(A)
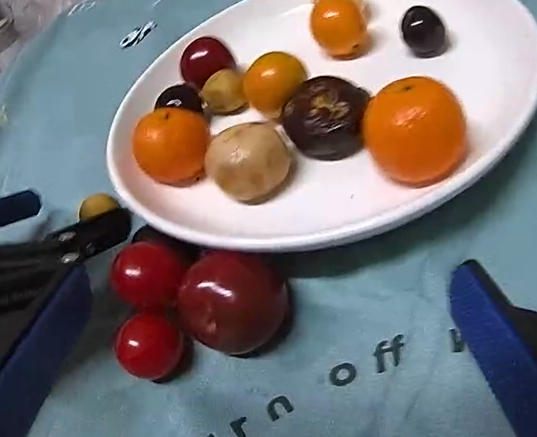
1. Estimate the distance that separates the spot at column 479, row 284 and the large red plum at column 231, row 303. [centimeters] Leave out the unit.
8.7
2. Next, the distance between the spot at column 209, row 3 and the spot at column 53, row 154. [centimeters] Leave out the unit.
22.4
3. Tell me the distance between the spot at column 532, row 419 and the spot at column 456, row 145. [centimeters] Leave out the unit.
12.1
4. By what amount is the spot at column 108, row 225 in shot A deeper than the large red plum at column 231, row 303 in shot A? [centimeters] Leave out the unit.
5.6
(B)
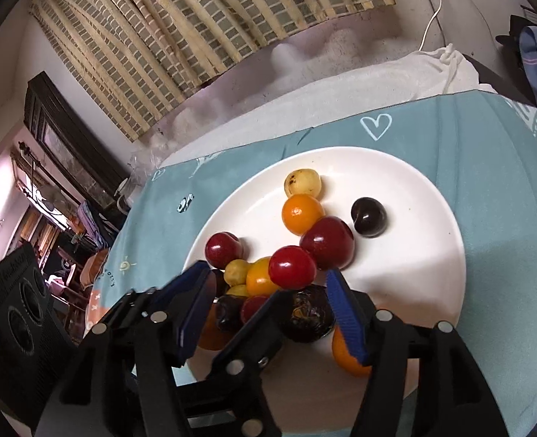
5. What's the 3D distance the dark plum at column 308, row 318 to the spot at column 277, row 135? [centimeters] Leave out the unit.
30.4
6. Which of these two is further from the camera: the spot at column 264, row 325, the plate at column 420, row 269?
plate at column 420, row 269
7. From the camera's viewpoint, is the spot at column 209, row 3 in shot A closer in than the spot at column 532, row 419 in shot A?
no
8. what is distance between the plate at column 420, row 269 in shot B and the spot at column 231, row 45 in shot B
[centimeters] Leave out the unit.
83.7
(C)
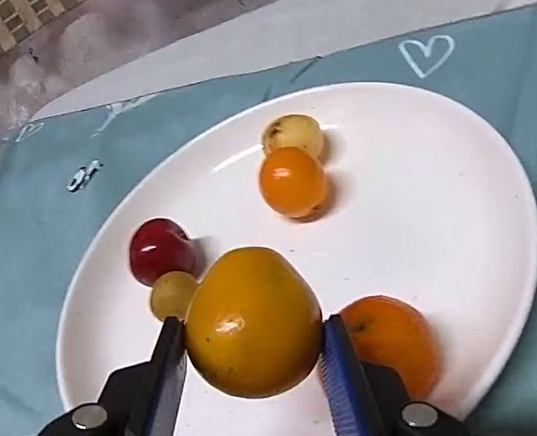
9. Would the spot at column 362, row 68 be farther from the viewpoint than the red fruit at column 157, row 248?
yes
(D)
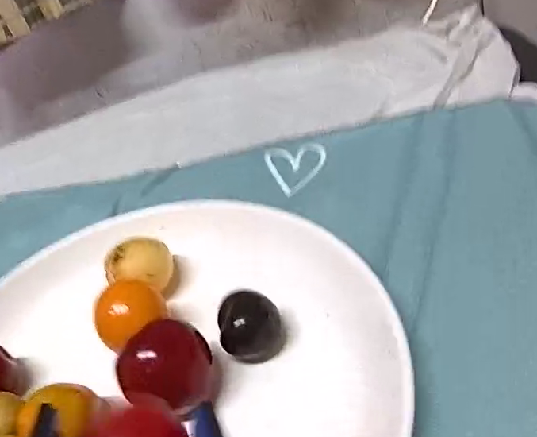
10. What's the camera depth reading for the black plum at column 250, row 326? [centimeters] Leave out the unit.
20.6
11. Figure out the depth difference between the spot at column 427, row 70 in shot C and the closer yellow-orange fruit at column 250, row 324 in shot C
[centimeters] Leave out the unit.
19.5
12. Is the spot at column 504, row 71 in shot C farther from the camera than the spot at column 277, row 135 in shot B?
no
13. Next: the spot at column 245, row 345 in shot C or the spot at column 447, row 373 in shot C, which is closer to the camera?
spot at column 245, row 345 in shot C
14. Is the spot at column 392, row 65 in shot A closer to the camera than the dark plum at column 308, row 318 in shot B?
no
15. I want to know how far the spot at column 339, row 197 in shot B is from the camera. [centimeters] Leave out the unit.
20.8
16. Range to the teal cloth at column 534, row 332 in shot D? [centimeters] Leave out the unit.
17.9
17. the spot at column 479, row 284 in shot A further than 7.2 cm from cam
yes
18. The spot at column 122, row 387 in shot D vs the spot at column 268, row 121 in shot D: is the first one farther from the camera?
no
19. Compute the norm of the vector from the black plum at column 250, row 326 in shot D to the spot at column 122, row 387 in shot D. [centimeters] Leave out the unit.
6.1
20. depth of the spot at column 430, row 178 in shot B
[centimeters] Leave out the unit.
16.0
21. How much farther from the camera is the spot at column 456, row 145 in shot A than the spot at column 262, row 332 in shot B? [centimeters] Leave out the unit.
7.6
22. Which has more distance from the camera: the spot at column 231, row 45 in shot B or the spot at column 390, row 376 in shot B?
spot at column 231, row 45 in shot B
